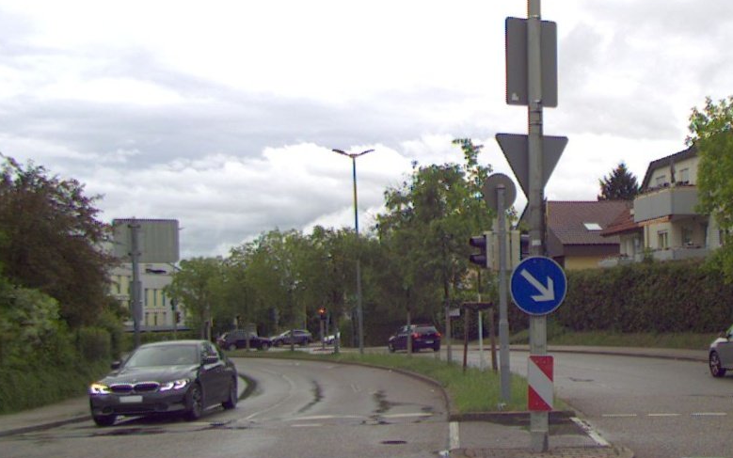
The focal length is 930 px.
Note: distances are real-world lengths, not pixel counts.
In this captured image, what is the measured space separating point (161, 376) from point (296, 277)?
3287 cm

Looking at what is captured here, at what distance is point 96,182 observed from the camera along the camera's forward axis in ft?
91.0

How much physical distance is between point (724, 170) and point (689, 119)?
2.82 metres

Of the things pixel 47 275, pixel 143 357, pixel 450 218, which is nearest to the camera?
pixel 143 357

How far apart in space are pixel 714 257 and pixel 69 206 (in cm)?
2094

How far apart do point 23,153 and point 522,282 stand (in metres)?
19.2

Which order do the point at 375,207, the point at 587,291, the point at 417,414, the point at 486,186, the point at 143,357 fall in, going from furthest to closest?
the point at 587,291, the point at 375,207, the point at 143,357, the point at 486,186, the point at 417,414

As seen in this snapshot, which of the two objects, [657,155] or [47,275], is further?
[657,155]

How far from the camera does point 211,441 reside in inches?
437

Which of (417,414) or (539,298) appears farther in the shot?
(417,414)

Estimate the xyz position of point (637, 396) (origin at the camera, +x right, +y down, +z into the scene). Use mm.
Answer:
(4445, 2626, 14665)

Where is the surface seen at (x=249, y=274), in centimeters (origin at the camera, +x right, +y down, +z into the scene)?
(-648, 251, 5338)

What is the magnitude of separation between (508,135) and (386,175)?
81.9 feet

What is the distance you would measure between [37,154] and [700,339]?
865 inches

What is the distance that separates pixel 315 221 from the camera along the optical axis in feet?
145

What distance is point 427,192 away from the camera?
2583cm

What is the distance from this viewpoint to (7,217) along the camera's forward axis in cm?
2469

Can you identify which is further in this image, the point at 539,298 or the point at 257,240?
the point at 257,240

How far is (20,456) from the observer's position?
10311mm

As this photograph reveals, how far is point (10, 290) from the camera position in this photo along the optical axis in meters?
24.9

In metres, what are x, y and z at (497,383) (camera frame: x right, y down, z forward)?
(2.15, 2.42, 14.84)

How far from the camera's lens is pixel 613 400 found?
1429 centimetres

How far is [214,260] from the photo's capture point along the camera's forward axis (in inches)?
2546
